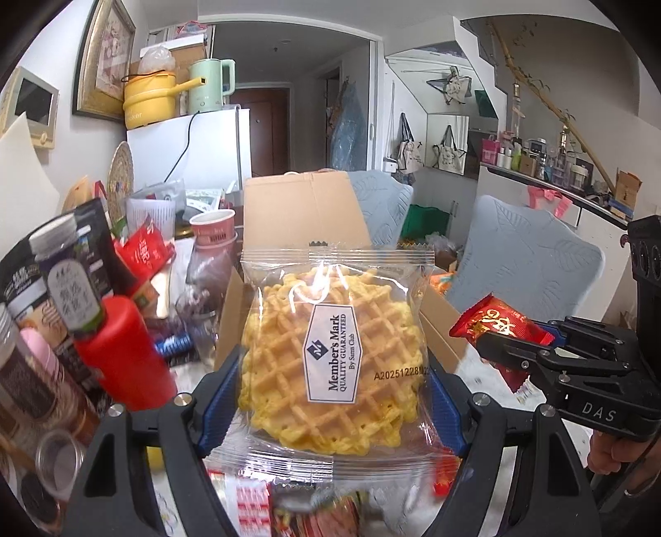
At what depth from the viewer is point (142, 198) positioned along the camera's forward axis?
0.452 meters

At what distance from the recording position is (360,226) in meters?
0.467

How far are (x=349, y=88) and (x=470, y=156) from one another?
142.8 cm

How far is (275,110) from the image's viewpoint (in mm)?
3129

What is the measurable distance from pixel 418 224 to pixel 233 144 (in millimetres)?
1753

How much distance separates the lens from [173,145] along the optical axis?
2.364 feet

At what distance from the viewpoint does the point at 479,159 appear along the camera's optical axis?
2.083m

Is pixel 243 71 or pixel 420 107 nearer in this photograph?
pixel 420 107

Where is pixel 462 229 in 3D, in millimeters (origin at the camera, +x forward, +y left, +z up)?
(1972, -1165, 444)

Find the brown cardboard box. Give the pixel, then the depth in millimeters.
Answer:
[297, 206], 470 millimeters

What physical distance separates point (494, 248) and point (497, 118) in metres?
1.520

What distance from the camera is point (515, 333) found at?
0.127 meters

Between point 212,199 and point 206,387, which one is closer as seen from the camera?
point 206,387

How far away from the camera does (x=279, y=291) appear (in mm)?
113

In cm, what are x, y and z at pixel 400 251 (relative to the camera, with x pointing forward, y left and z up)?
(13.7, -4.0, 1.6)

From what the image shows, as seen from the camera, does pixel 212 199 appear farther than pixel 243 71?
No

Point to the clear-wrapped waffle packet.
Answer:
(330, 359)

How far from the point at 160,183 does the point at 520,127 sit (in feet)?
7.214

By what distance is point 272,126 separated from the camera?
324.2cm
